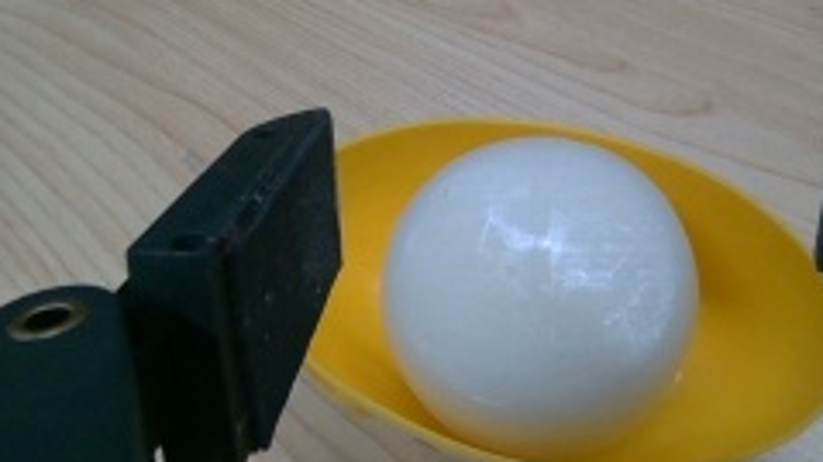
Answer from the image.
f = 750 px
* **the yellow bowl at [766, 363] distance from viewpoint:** 156 mm
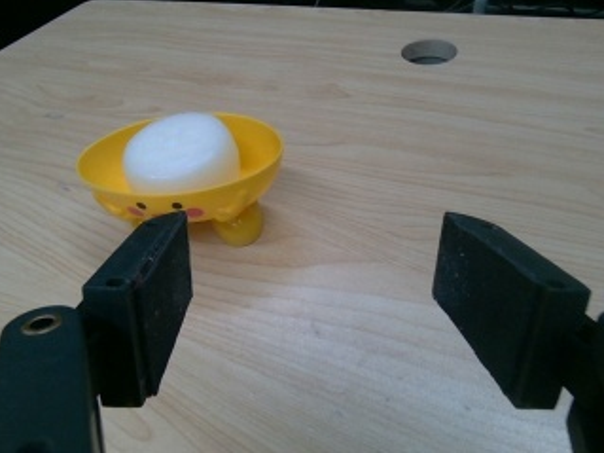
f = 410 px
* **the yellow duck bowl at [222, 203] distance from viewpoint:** 222 mm
